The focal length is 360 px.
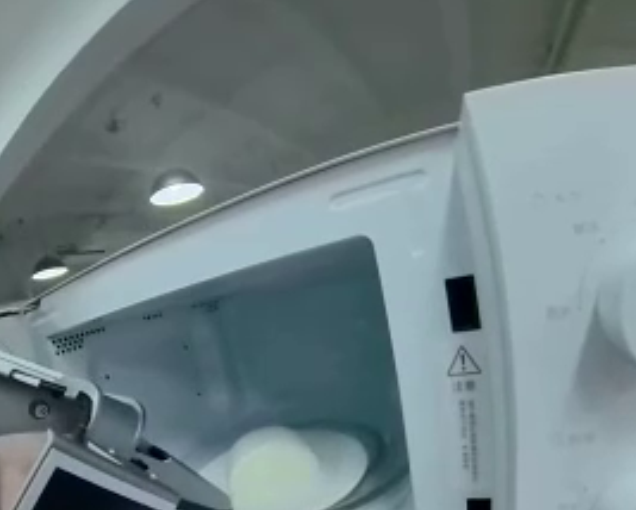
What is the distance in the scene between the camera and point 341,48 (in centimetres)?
346.8

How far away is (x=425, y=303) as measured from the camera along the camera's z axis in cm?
15.1

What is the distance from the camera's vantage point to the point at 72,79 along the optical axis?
1453 millimetres

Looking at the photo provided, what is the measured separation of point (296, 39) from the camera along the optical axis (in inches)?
125.86

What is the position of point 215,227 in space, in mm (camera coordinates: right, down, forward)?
(-53, -16, 188)

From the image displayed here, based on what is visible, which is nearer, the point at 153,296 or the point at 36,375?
the point at 36,375

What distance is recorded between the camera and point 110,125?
3311mm

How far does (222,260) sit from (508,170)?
135 millimetres

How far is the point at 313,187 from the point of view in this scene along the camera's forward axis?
0.552 ft

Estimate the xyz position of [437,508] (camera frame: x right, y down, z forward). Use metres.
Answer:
(0.063, 0.119, 0.143)

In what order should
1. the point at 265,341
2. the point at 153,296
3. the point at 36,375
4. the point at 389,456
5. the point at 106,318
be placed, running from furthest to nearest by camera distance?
the point at 265,341 > the point at 389,456 > the point at 106,318 > the point at 153,296 > the point at 36,375

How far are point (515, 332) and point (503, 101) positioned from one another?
0.236ft

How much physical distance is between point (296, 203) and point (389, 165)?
4.4 centimetres

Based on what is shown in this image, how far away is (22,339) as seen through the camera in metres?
0.240

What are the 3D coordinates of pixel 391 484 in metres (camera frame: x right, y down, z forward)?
(0.059, 0.163, 0.225)

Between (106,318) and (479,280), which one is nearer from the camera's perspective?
(479,280)

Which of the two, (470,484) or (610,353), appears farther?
(470,484)

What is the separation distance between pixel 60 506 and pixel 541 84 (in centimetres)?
18.5

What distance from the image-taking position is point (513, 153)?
0.360 feet

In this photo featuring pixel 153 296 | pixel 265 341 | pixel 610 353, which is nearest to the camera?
pixel 610 353

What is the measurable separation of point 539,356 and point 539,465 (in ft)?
0.131

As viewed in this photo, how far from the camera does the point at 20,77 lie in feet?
5.025

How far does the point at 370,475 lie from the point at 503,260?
21.8 cm
